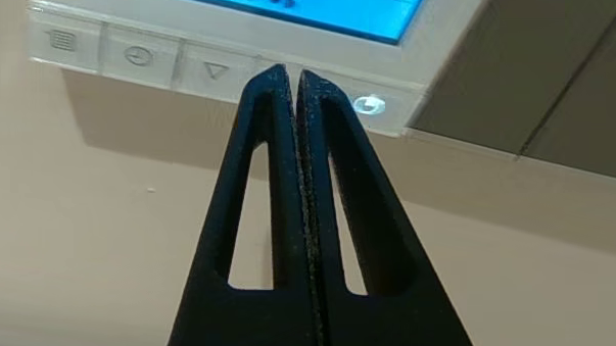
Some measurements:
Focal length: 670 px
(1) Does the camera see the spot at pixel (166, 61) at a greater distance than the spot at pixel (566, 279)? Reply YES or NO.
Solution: NO.
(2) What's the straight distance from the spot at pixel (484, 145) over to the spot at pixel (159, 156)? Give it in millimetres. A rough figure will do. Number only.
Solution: 88
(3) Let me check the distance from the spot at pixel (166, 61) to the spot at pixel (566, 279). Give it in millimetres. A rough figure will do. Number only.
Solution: 165
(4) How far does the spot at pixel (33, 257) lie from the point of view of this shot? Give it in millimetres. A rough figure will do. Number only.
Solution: 228
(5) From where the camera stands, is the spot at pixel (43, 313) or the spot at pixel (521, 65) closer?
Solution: spot at pixel (521, 65)
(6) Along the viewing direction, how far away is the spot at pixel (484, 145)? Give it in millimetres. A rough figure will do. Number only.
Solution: 163
